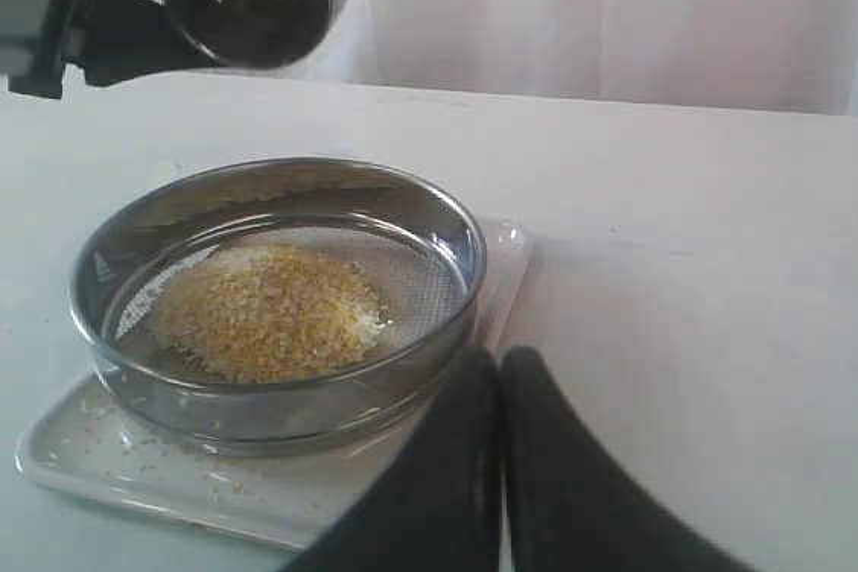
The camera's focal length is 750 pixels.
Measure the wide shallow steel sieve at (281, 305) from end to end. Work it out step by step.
Actual size ≈ 18.1 cm
Edges: (79, 328), (482, 284)
Apparent size = √((482 - 79)² + (328 - 284)²) = 405 px
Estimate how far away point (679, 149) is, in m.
0.614
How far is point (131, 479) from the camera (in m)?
0.324
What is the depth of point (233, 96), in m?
0.724
